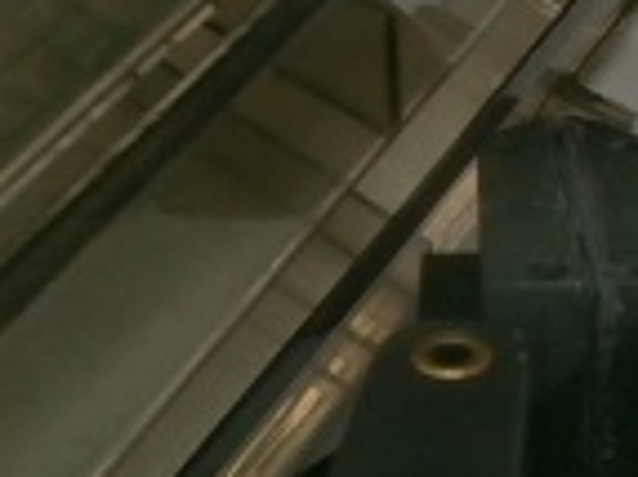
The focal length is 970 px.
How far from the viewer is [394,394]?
0.212 feet

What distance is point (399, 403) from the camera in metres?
0.06

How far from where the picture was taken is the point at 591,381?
0.234 feet

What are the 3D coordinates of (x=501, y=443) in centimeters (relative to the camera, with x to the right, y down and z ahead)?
(1.1, 1.2, 5.9)

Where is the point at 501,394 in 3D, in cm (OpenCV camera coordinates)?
(1.2, 1.0, 6.3)

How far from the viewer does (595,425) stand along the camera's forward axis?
0.236 feet

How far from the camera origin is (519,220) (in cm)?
8.1

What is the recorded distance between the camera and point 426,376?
0.07 meters

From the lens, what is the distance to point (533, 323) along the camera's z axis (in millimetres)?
72

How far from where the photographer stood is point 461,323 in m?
0.07

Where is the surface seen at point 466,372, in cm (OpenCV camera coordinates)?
(1.0, 0.9, 6.6)

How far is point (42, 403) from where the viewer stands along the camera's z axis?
0.343ft
